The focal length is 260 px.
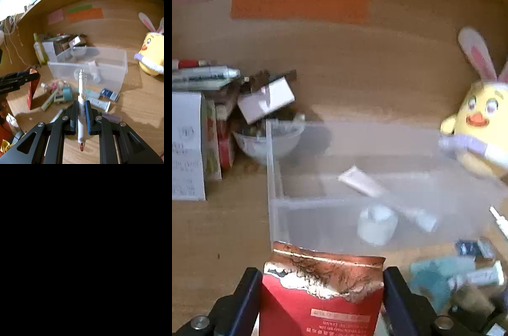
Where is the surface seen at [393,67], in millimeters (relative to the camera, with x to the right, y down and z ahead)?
(94, -178, 424)

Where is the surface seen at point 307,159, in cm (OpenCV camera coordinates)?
(-4.3, -1.1, 34.4)

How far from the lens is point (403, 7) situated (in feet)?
1.210

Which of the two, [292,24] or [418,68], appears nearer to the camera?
[292,24]

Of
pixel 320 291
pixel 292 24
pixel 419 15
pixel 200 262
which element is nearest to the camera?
pixel 320 291

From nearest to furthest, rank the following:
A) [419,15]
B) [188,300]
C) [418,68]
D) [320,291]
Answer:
[320,291] → [188,300] → [419,15] → [418,68]

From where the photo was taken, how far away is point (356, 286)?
0.329ft

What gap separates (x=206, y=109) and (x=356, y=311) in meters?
0.279

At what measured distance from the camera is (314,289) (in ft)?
0.325

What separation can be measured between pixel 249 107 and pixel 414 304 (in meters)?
0.313

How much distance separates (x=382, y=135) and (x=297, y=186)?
0.135 meters

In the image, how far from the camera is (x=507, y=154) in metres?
0.348

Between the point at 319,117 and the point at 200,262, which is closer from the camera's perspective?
the point at 200,262

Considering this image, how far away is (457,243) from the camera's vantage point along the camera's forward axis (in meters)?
0.265

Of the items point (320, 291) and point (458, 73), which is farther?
point (458, 73)

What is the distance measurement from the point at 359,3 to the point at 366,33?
0.055 metres

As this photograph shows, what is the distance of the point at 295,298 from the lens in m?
0.099

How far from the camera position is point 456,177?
13.48 inches

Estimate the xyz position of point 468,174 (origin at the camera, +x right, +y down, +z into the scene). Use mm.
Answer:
(173, 4, 317)

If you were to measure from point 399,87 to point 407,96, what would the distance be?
25 millimetres

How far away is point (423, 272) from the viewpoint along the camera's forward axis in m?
0.217

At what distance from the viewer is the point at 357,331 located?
0.096m

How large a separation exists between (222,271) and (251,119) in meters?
0.203
